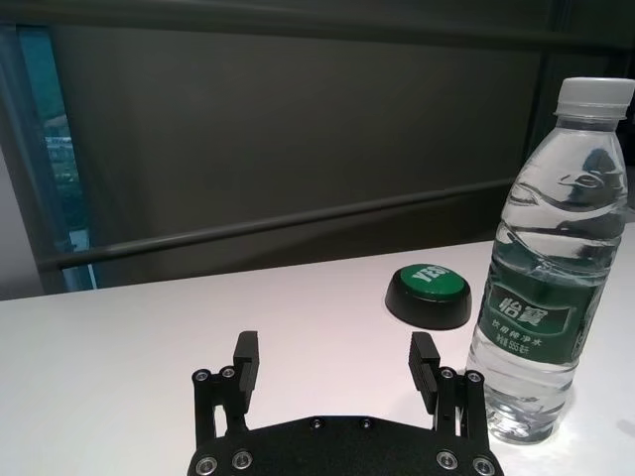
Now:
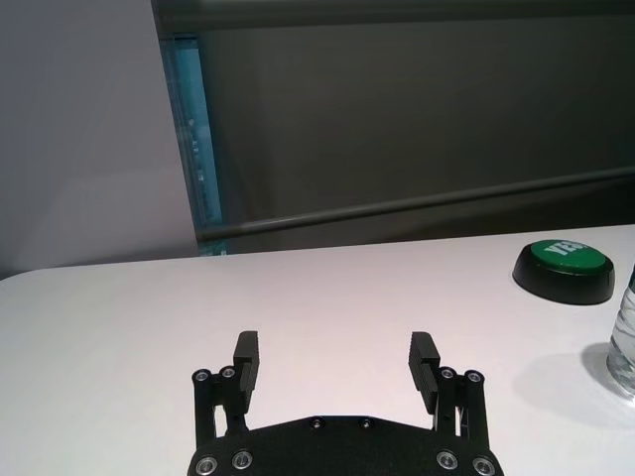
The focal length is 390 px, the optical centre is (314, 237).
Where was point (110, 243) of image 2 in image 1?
out of view
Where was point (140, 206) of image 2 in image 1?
out of view
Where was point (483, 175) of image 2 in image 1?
[367, 186]
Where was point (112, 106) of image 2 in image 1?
out of view
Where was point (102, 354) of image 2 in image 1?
out of view
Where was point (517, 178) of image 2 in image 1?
[397, 188]
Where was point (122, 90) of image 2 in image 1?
out of view
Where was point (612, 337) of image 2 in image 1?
hidden
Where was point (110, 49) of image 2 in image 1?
out of view
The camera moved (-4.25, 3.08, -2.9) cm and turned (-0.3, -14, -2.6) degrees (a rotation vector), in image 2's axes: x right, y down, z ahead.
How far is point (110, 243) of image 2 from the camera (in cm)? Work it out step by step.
Same point in image 1: out of view, so can't triangulate
Depth by eye ≈ 50.0 cm
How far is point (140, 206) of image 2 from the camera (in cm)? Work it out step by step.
Same point in image 1: out of view, so can't triangulate
Depth by eye ≈ 48.9 cm
